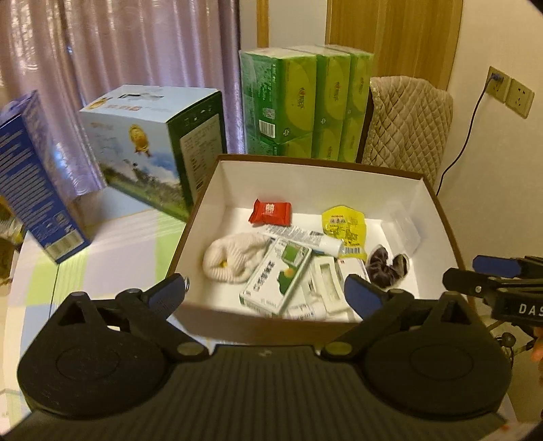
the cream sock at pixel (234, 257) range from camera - 333 mm
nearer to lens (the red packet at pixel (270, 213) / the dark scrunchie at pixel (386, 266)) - The dark scrunchie
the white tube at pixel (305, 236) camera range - 385 mm
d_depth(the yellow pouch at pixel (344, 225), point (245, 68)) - 69 mm
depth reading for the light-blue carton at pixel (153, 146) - 328 mm
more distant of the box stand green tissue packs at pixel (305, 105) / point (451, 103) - Point (451, 103)
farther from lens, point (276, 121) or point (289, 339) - Point (276, 121)
